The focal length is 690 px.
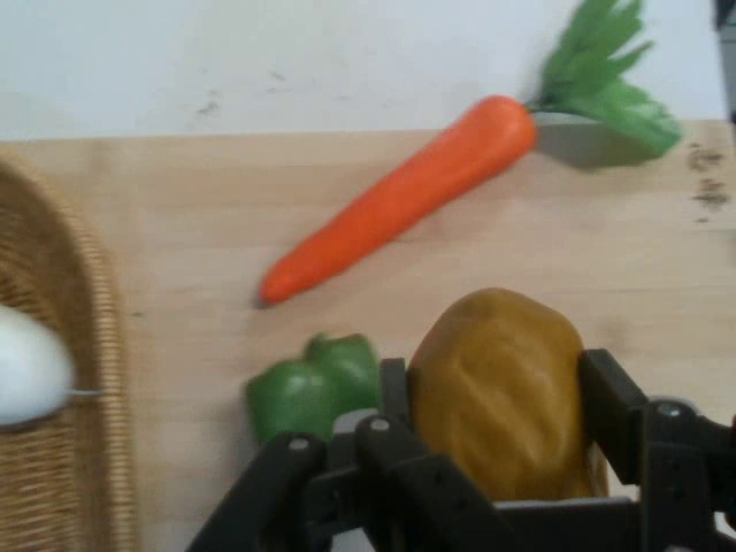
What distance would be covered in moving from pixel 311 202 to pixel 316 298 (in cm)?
5.7

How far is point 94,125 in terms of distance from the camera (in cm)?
41.5

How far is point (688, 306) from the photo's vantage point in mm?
389

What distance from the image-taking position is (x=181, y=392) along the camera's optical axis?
36.7 cm

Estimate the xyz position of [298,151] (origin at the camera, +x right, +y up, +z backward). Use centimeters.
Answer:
(-4.2, 7.3, -41.1)

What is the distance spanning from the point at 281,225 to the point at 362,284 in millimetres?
58

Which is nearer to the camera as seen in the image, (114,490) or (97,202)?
(114,490)

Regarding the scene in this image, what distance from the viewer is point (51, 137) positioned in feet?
1.352

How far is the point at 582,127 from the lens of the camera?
1.381 ft

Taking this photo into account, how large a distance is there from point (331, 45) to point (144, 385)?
0.235 meters

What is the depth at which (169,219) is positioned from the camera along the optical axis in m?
0.395

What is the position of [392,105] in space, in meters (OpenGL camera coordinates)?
(0.015, 0.105, -0.431)

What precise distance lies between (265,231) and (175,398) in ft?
0.338

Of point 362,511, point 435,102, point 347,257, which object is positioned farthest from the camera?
point 435,102

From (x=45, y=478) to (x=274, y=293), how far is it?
5.67 inches

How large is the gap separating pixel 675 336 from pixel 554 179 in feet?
0.361

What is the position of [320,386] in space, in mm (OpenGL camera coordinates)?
(-22, -51, -318)

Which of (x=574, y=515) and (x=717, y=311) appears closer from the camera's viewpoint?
(x=574, y=515)

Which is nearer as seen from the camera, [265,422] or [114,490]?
[114,490]

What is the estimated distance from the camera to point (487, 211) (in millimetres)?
402

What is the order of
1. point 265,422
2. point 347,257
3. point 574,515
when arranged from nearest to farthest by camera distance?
point 574,515, point 265,422, point 347,257

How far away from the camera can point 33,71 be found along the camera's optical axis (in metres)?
0.426

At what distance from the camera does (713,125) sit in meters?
0.424
